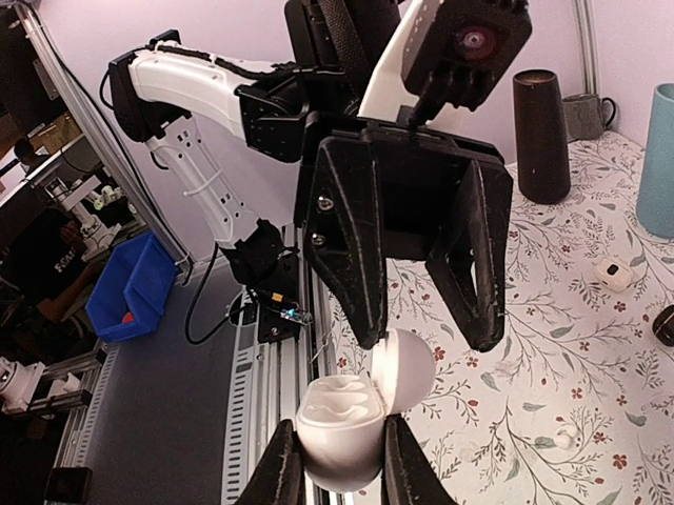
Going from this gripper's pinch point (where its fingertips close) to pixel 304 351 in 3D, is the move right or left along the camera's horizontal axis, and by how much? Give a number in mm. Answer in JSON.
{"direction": "left", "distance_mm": 50}

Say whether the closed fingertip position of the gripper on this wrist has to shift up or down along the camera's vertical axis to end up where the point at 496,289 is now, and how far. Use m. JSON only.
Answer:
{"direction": "up", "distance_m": 0.038}

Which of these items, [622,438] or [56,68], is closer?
[622,438]

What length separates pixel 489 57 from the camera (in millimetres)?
108

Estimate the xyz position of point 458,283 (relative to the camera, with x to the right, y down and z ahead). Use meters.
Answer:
(0.055, 0.015, 0.157)

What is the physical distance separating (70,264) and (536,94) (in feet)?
5.846

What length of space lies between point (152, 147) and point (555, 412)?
22.18 inches

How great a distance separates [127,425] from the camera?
0.502 metres

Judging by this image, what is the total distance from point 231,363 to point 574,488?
49.7 cm

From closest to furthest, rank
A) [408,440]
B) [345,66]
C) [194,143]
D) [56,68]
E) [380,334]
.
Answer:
[408,440] → [380,334] → [345,66] → [194,143] → [56,68]

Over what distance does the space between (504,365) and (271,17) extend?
0.641 metres

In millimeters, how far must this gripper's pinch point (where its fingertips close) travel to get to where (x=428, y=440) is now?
310

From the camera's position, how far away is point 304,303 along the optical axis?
1.901 feet

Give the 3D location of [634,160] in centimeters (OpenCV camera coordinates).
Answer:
(57.8, -17.7, 52.0)

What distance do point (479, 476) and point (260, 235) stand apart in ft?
1.385

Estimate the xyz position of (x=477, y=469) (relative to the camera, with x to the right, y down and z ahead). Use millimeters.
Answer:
(141, 221, 299)

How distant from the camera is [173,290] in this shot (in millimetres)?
765

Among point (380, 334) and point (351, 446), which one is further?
point (380, 334)

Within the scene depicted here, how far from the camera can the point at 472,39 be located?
102 millimetres

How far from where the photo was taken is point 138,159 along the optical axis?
645 mm

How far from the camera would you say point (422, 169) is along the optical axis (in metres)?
0.156

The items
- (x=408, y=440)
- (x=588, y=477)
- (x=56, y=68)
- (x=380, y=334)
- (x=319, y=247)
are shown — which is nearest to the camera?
(x=408, y=440)

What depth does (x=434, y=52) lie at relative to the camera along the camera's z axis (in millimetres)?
108

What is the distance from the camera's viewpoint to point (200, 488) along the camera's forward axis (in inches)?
14.93

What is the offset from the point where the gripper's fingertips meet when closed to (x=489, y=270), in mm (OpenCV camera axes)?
(56, -45, 34)

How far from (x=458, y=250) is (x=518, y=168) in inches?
18.71
